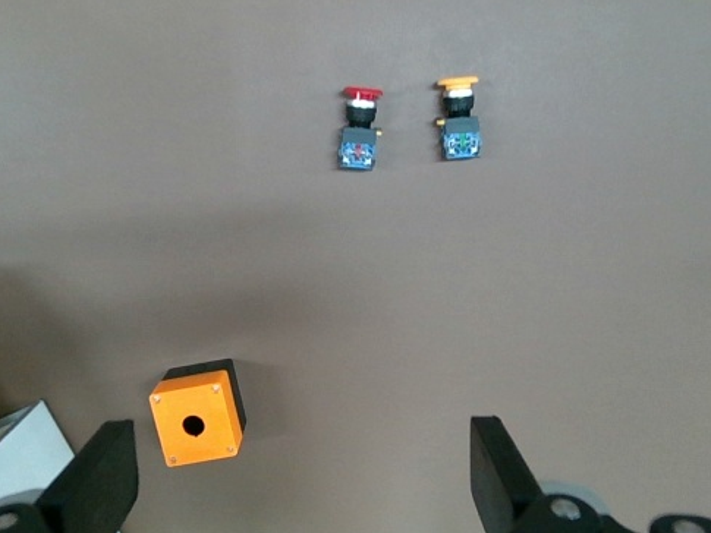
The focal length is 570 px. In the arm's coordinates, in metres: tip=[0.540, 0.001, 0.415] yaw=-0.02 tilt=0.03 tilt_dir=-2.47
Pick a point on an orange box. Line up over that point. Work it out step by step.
Orange box: pixel (195, 403)
Spot straight below the gripper: (336, 224)
Gap right in the picture ~ -0.135 m
Gap up in the picture ~ -0.164 m
Picture right, in the arm's axes = (cos(yaw), sin(yaw)) = (cos(-0.02), sin(-0.02)) = (1.000, -0.020)
Picture up, in the arm's axes = (-sin(yaw), cos(yaw)) = (0.020, 1.000)
Move = gap right * picture right + gap up * picture up = -0.135 * (1.000, -0.020) + (-0.164) * (0.020, 1.000) = (-0.138, -0.161) m
New position = tip + move = (0.540, 0.001) + (-0.138, -0.161) = (0.402, -0.160) m
Distance to move = sqrt((-0.138)**2 + (-0.161)**2) = 0.212 m
Lined up already (within 0.02 m)? 0.212 >= 0.02, so no
